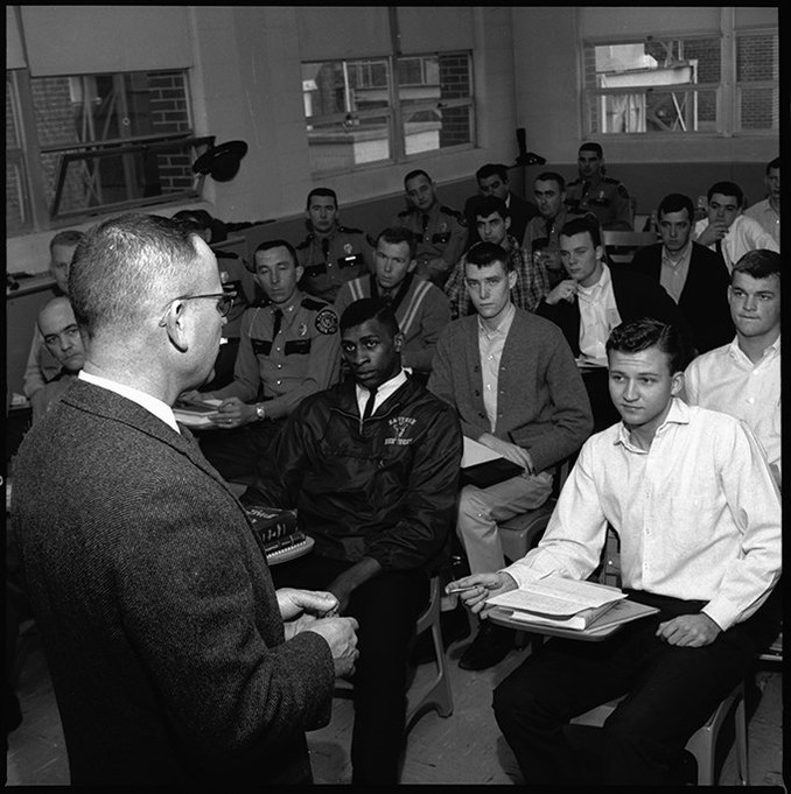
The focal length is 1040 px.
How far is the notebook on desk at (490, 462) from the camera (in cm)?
364.3
